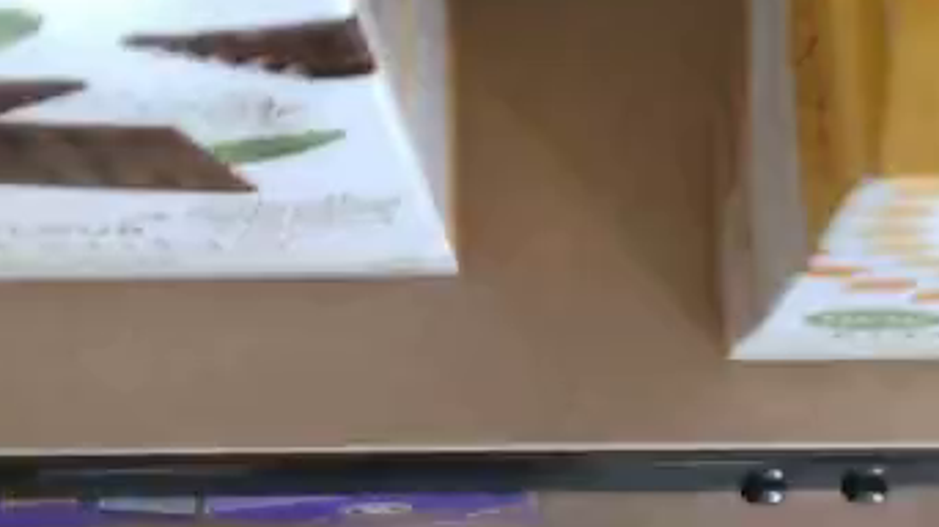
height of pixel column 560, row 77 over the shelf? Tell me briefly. Its height is 0mm.
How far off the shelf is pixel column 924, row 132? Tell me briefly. It's 136mm up.
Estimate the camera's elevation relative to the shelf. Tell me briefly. The camera is at 277mm.
